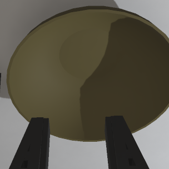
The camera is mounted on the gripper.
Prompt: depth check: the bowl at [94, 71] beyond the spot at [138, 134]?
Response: no

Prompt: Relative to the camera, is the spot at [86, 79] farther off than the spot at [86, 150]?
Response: no

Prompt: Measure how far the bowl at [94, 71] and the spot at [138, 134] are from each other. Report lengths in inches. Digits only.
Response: 5.8

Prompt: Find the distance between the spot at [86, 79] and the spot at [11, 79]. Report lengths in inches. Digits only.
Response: 4.3

